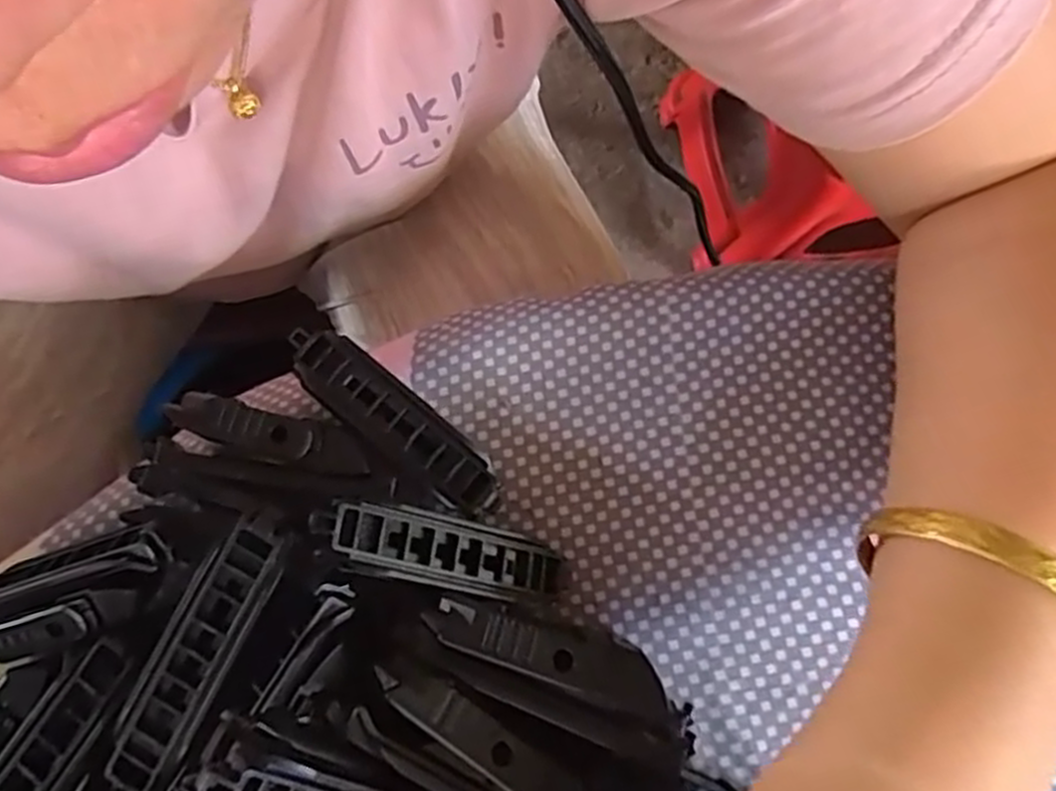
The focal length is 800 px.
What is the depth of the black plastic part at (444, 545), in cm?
22.5
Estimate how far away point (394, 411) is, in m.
0.243
